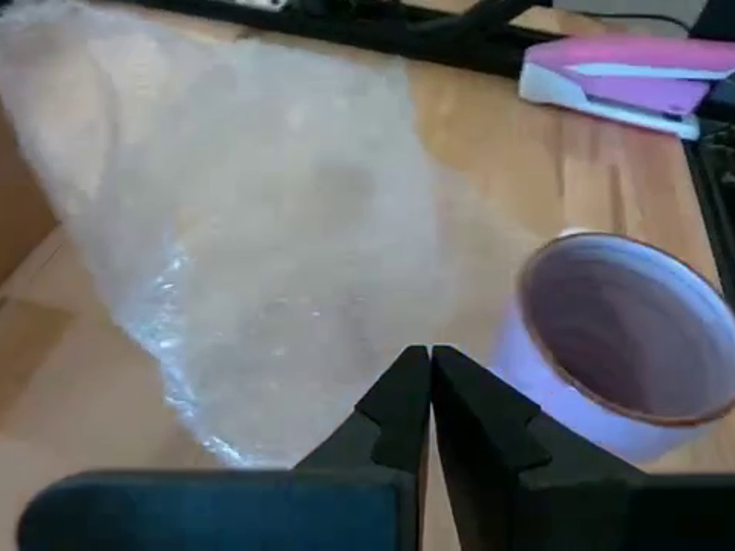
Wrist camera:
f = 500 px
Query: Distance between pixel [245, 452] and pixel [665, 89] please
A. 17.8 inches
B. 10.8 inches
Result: A
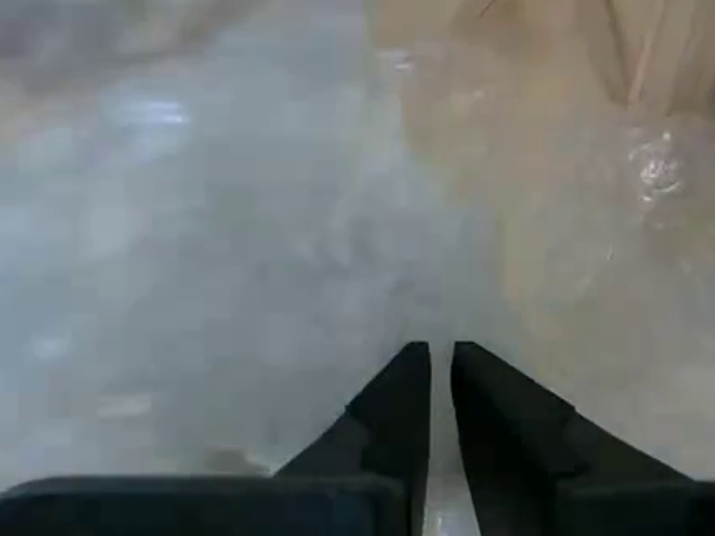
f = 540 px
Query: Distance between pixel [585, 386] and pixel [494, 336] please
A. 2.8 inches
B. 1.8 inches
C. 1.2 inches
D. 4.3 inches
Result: B
